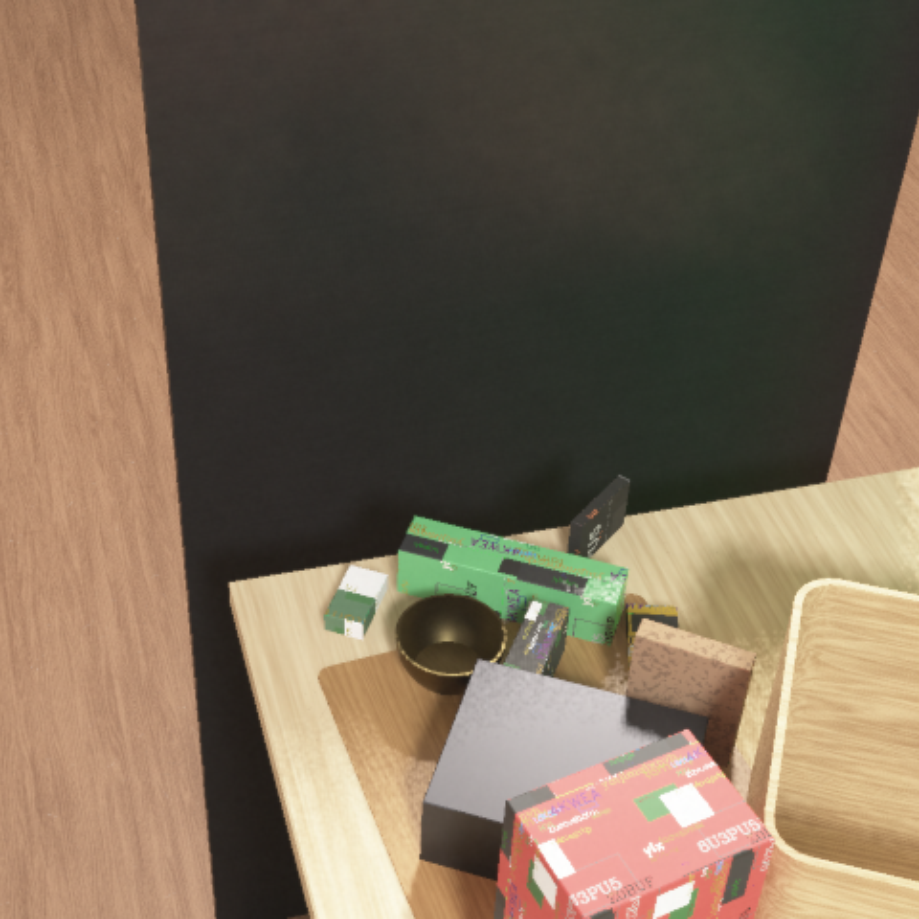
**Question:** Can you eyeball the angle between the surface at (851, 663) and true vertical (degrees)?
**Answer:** 0 deg

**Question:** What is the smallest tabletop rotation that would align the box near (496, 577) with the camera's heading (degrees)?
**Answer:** 75 deg

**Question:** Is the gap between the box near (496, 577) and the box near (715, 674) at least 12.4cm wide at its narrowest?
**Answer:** no

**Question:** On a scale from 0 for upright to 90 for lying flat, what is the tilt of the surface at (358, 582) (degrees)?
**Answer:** 90 deg

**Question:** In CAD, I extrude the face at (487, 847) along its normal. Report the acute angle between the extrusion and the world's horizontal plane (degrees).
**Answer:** 0 deg

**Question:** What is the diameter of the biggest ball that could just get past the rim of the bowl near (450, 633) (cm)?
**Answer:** 7.8cm

